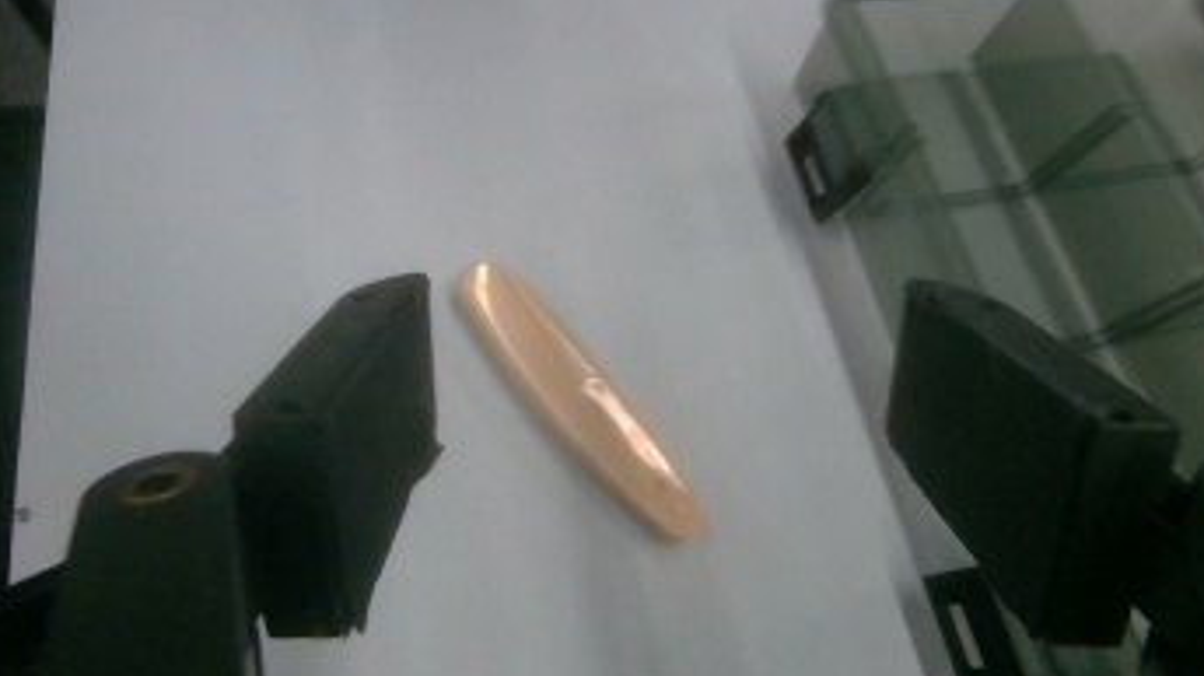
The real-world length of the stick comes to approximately 7.9 cm.
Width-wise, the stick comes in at 1.6 cm.
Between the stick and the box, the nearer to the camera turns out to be the stick.
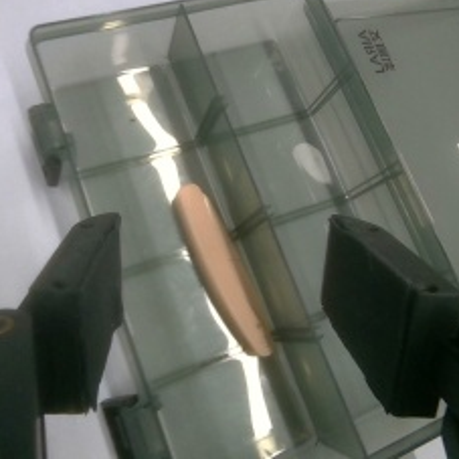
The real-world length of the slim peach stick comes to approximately 8.0 cm.
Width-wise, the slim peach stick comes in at 2.0 cm.
